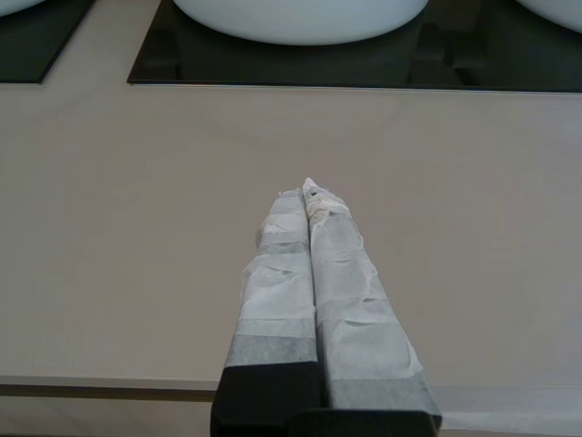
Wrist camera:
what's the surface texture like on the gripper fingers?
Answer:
They're covered in wrinkled, overlapping strips of whitish tape.
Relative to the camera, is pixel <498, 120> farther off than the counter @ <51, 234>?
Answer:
yes
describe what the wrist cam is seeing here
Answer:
Two tape-wrapped gripper fingers are held together over a plain beige countertop, with white rounded objects on glossy black panels along the top edge.
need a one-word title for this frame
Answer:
Gripper
